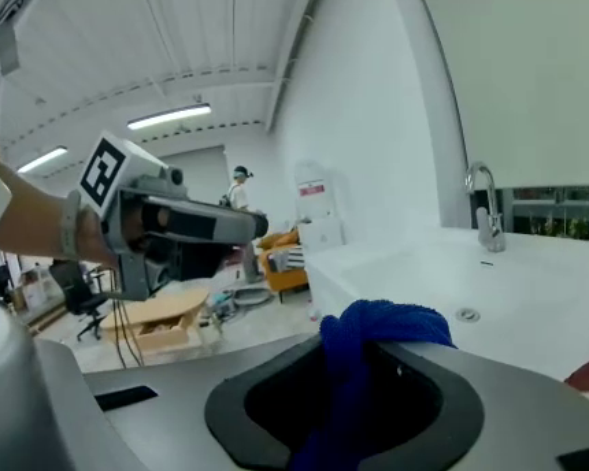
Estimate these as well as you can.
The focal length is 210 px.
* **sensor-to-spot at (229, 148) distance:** 421 cm
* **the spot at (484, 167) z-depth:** 37 cm
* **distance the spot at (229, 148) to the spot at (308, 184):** 332 cm
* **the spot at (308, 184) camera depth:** 160 cm
